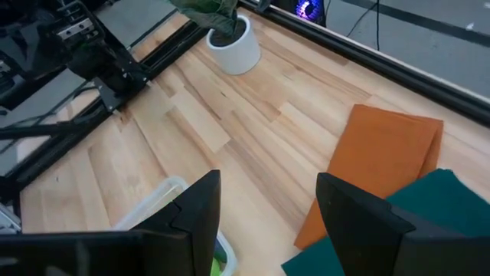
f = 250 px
Gust hitting the dark green cloth at (436, 198) on its outward-facing side: would it move left or right in the photo? left
Does dragging the dark green cloth at (436, 198) rightward take it away from the middle of the image? yes
